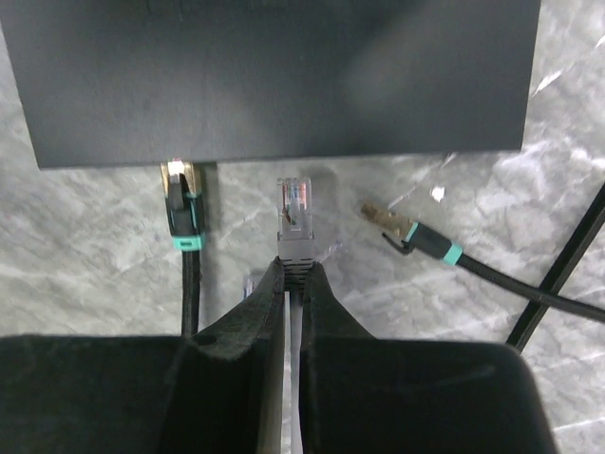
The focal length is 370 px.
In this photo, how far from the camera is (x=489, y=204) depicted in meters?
0.149

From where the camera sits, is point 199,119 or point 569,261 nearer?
point 199,119

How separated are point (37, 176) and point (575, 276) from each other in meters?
0.228

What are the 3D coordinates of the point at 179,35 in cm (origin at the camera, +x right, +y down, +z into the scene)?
(-3.6, -5.7, 11.0)

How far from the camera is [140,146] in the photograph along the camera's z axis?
12.0 centimetres

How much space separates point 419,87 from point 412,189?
1.78 inches

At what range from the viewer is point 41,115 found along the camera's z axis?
0.387 feet

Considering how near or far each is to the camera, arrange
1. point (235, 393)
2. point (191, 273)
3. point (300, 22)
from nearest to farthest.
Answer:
point (235, 393)
point (300, 22)
point (191, 273)

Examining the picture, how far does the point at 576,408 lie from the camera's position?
0.591 ft

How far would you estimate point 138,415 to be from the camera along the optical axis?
0.030 m

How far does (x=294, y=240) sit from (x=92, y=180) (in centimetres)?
8.6

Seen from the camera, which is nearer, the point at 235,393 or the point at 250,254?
the point at 235,393

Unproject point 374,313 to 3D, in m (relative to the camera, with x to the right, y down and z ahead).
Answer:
(0.032, 0.039, 0.165)

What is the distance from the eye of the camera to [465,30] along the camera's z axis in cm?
10.8

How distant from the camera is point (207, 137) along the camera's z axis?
0.119 m

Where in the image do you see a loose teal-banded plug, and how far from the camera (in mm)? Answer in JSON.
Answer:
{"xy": [406, 232], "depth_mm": 139}

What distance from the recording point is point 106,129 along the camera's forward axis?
0.119 metres

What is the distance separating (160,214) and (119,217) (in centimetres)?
1.7
